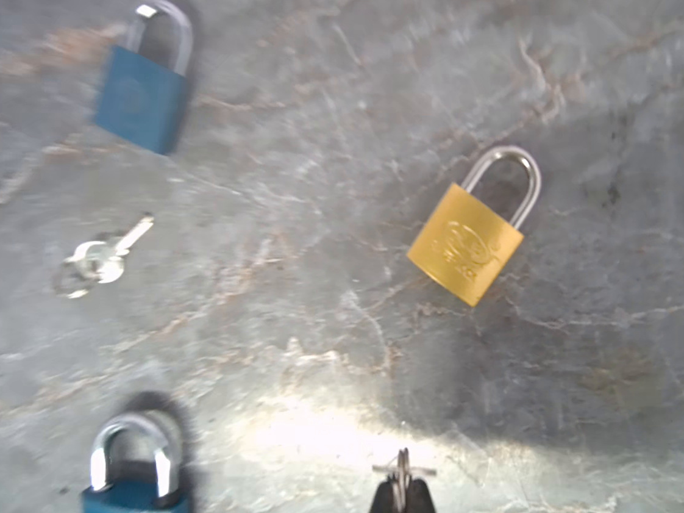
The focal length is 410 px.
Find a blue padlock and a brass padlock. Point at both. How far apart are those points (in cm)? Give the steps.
Blue padlock: pixel (142, 96), depth ≈ 12.6 cm
Brass padlock: pixel (463, 246), depth ≈ 11.5 cm
Gap in the image plane ≈ 10.7 cm
Depth gap = 12.6 − 11.5 = 1.1 cm
Distance = √(gap in the image plane² + depth gap²) = √(10.7² + 1.1²) = 10.8 cm
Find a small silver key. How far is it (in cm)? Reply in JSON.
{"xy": [94, 266], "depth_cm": 14.7}
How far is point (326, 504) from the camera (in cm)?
14.2
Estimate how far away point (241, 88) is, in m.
0.13
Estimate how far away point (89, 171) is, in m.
0.14
